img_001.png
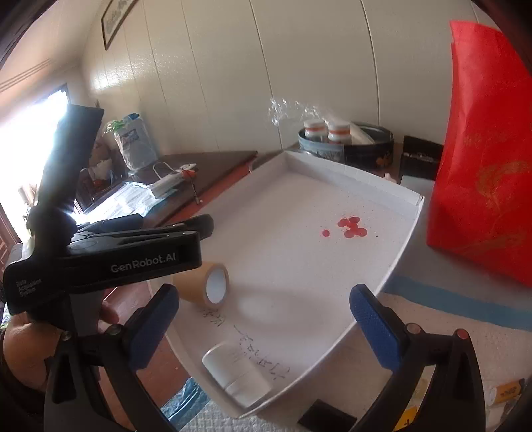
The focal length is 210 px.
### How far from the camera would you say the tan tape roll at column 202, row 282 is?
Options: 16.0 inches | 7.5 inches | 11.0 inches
7.5 inches

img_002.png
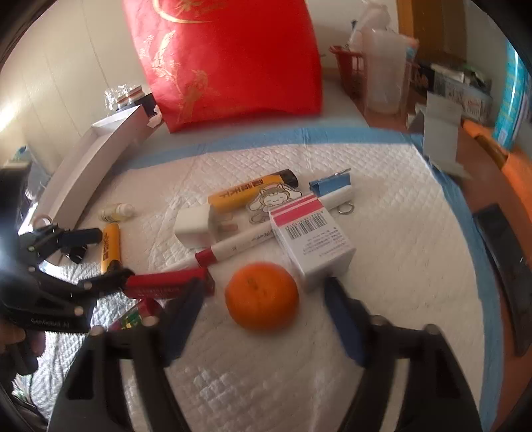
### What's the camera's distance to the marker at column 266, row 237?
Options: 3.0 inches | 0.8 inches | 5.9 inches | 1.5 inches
5.9 inches

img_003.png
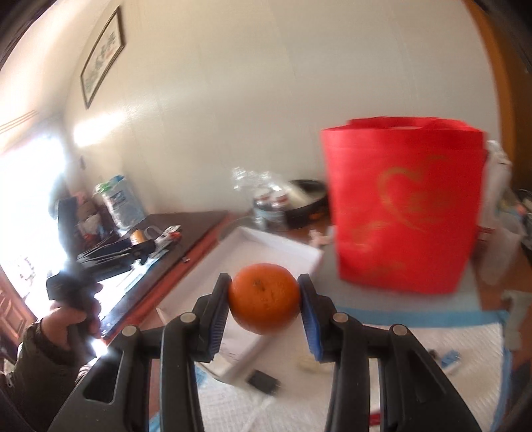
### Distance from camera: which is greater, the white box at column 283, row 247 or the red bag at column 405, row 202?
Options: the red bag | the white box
the white box

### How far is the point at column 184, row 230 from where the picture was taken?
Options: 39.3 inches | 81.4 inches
39.3 inches

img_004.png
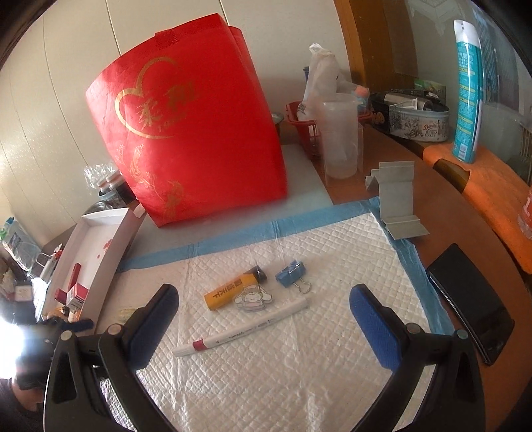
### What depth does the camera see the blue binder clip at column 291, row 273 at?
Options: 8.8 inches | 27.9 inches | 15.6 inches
8.8 inches

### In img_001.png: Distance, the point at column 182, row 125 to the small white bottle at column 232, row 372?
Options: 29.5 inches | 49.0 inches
49.0 inches

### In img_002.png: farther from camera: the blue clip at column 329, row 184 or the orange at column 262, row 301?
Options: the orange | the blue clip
the blue clip

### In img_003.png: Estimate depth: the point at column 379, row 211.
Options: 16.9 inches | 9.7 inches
9.7 inches

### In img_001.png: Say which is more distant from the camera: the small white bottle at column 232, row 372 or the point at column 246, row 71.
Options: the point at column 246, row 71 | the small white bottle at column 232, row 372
the point at column 246, row 71

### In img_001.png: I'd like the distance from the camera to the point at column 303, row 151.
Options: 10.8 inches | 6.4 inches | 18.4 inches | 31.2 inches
18.4 inches

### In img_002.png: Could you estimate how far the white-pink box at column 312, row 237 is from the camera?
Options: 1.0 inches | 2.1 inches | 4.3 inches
4.3 inches

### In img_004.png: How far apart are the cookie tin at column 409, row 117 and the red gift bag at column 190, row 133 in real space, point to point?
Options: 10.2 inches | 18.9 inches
18.9 inches

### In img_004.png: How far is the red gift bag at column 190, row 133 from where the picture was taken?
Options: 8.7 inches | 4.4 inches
8.7 inches

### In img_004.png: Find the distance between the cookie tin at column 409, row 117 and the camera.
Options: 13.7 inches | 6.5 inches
13.7 inches

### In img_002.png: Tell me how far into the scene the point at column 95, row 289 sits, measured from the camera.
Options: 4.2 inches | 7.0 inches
4.2 inches

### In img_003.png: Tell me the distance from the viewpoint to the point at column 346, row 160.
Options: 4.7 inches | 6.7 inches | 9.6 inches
9.6 inches

